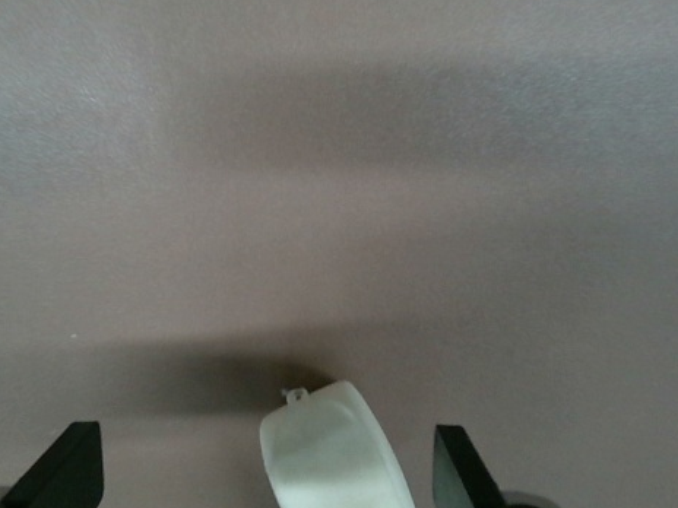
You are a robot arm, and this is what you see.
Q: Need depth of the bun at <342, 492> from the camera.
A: Estimated at 15.7 centimetres.
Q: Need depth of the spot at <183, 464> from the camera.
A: Estimated at 19.6 centimetres.
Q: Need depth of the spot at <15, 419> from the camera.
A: Estimated at 18.3 centimetres.
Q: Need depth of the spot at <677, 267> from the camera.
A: Estimated at 20.4 centimetres.
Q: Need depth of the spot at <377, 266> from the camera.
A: Estimated at 18.8 centimetres.
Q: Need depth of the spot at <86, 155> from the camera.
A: Estimated at 16.6 centimetres.
